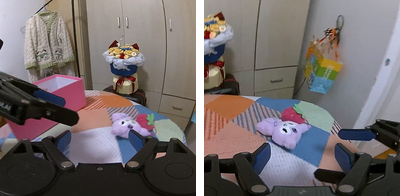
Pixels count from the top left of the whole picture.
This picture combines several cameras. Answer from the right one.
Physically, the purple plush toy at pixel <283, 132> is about 10.1cm in length.
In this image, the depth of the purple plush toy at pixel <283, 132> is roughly 30.4cm.
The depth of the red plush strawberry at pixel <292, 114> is 36.6cm.
